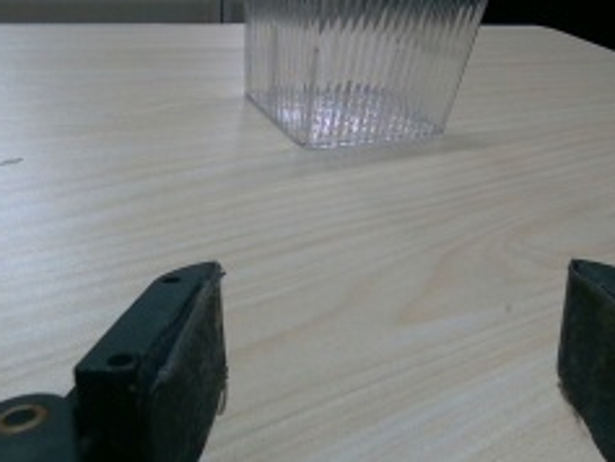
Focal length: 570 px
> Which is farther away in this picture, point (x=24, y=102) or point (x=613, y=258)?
point (x=24, y=102)
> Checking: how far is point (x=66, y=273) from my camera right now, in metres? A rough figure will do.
0.19
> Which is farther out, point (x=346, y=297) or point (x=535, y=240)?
point (x=535, y=240)
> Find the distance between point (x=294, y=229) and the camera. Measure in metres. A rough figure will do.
0.23
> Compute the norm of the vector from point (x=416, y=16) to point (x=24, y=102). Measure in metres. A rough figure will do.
0.20
